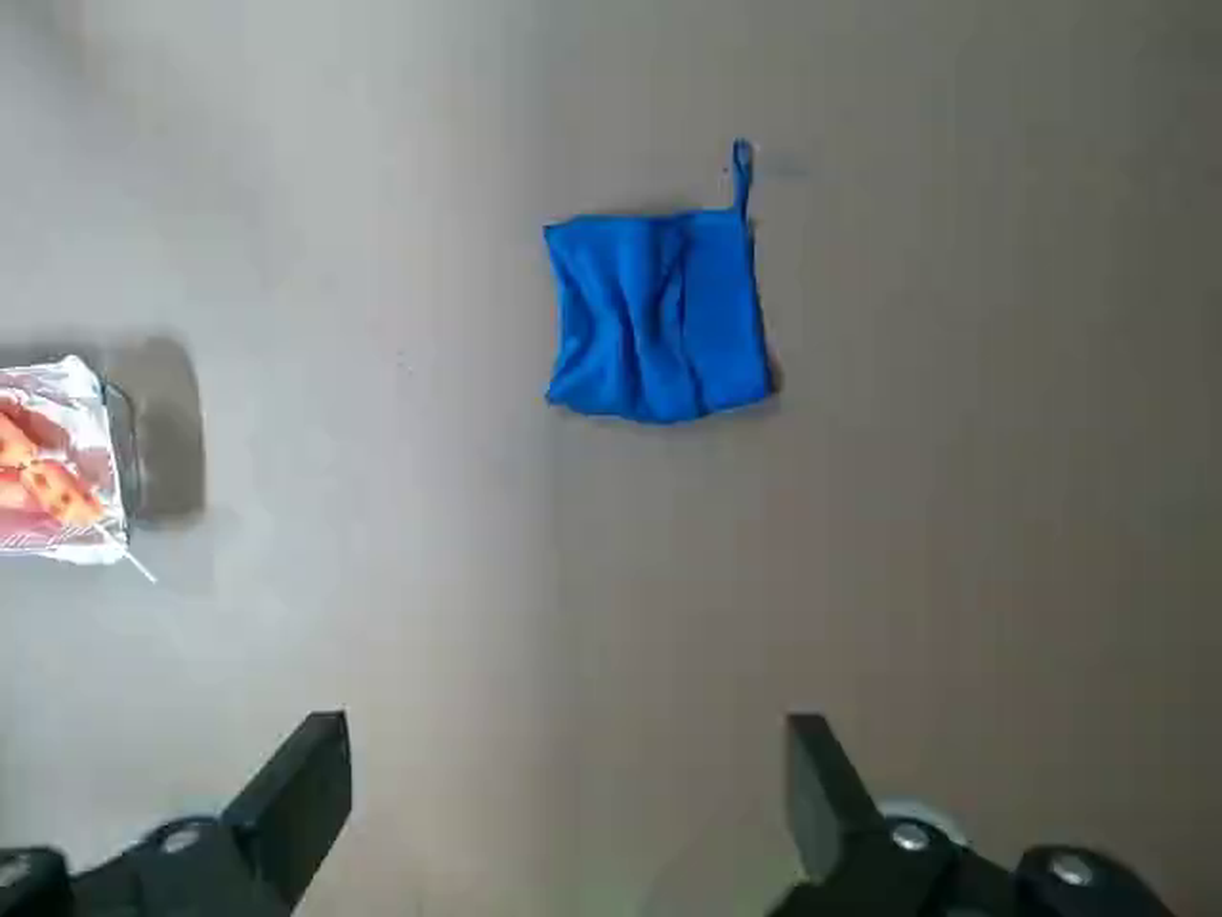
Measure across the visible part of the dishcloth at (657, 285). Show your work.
Physical size: about 14.5 cm
Edges: (556, 296), (755, 276)
Size in the image = sqrt((755 - 556)^2 + (296 - 276)^2) = 200 px
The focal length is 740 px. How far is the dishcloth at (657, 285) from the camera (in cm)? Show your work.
Distance = focal length * physical size / size in the image = 740 * 14.5 / 200 = 53.6 cm
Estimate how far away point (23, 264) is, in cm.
56.6
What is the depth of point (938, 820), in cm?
61.1
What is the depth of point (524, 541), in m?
0.586
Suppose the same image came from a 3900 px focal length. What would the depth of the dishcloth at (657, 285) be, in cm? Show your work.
Distance = focal length * physical size / size in the image = 3900 * 14.5 / 200 = 282.8 cm
